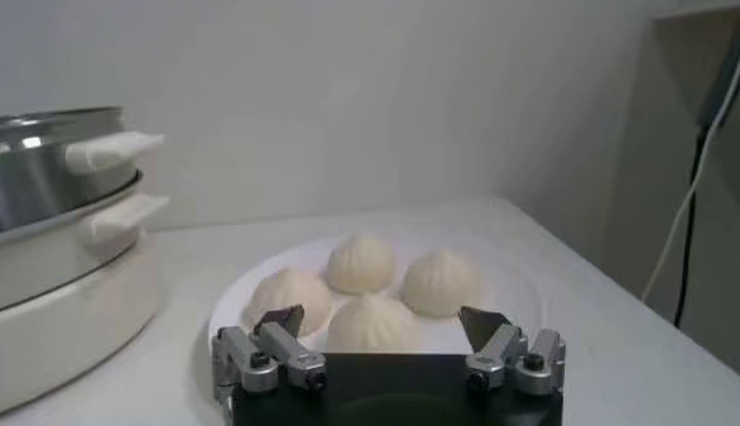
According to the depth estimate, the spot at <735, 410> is 0.277 m from the camera.
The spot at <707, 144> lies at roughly 0.489 m from the camera.
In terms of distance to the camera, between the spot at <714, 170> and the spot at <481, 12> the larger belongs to the spot at <714, 170>.
